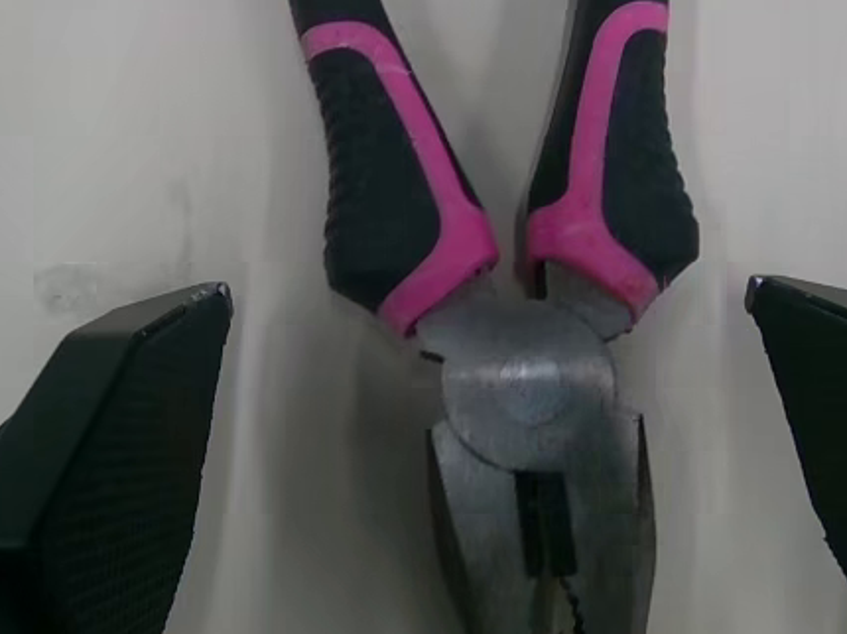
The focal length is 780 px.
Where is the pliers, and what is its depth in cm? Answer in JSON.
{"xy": [540, 487], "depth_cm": 9.0}
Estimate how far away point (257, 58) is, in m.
0.12
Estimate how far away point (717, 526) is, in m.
0.10
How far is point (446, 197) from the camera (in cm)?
9.9
